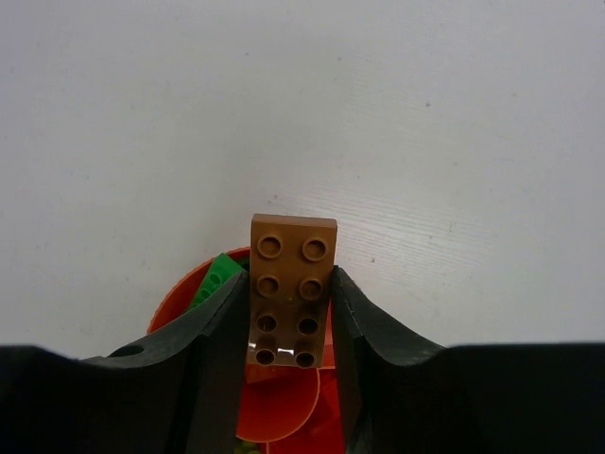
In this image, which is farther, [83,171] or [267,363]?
[83,171]

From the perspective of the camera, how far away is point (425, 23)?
355 mm

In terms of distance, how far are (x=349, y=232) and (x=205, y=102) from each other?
17.5 cm

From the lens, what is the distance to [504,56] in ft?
1.156

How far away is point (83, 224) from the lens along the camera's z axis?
32.3 centimetres

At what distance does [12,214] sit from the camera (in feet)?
1.058

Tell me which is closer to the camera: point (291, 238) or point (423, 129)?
point (291, 238)

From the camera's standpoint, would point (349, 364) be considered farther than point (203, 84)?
No

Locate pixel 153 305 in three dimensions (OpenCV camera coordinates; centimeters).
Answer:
(-12.8, 6.5, 31.5)

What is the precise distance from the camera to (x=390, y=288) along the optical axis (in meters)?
0.322

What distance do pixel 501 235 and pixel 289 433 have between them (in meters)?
0.250

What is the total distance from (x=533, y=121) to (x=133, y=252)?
381 millimetres

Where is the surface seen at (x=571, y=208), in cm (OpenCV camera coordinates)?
(24.2, -1.9, 33.4)

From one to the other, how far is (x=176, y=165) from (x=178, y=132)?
0.031m

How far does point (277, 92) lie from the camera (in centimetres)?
34.2

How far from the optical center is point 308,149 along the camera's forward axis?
336mm

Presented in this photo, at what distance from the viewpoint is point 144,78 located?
341 millimetres
